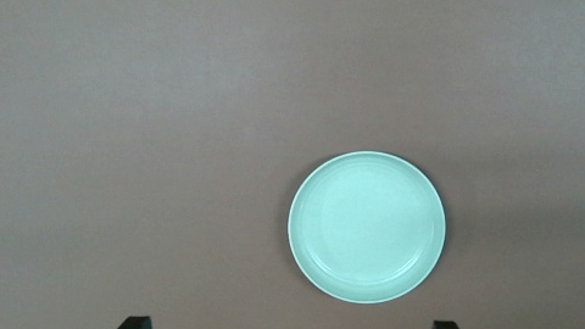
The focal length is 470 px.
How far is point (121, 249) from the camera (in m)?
0.642
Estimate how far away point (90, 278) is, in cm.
64.9
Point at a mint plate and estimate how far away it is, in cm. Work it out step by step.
Location: (366, 227)
Edge pixels: (288, 227), (446, 227)
Size in the image = 446 - 288 = 158 px
Real size: about 20.2 cm
Distance from the camera = focal length * real size / size in the image = 470 * 20.2 / 158 = 60.1 cm
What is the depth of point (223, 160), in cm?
62.2
